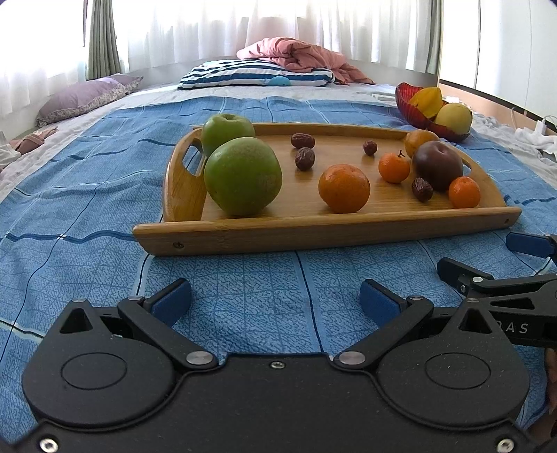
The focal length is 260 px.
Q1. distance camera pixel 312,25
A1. Around 133.9 cm

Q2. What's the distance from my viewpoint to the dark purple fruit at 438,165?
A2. Around 23.9 cm

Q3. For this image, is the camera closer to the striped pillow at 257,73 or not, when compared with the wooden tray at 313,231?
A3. Nope

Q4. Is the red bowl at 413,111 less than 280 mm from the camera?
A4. Nope

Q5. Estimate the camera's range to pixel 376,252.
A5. Around 18.4 cm

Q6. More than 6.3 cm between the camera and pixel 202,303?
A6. Yep

